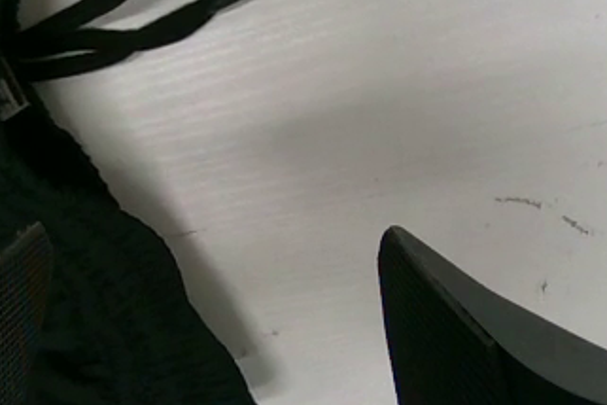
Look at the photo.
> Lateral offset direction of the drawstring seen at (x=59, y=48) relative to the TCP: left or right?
Left
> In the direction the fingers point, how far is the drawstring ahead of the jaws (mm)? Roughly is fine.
91 millimetres
